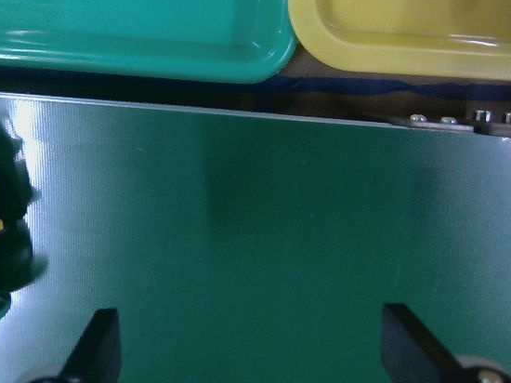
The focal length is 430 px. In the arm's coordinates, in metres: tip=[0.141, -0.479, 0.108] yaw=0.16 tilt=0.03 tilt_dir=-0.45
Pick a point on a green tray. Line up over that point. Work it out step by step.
Green tray: pixel (179, 6)
Where the gripper would land: (239, 272)
Error right in the image ~ -0.027 m
Error up in the image ~ 0.133 m
Image right, in the arm's axes = (cos(yaw), sin(yaw)) = (cos(0.16), sin(0.16)) = (0.987, 0.159)
Image up, in the arm's axes = (-sin(yaw), cos(yaw)) = (-0.159, 0.987)
Move = error right * image right + error up * image up = -0.027 * (0.987, 0.159) + 0.133 * (-0.159, 0.987) = (-0.048, 0.127) m
Goal = tip + move = (0.141, -0.479) + (-0.048, 0.127) = (0.093, -0.352) m
Distance to move = sqrt((-0.048)**2 + 0.127**2) = 0.136 m
Lined up before the move (within 0.02 m)? 0.136 >= 0.02, so no
